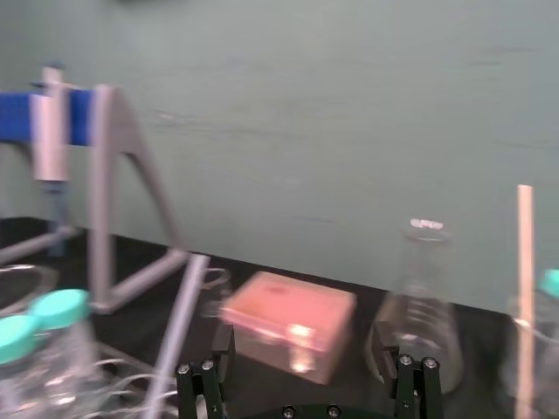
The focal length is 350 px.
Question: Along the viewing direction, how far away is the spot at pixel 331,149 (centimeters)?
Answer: Its depth is about 70.0cm.

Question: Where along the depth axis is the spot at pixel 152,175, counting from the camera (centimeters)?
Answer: I'd say 48.1cm.

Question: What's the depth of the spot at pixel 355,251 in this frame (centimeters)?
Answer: I'd estimate 76.1cm.

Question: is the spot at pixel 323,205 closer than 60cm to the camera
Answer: no

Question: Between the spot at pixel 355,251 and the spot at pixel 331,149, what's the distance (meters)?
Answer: My estimate is 0.232m.

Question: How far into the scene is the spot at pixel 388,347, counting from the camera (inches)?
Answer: 6.2in.

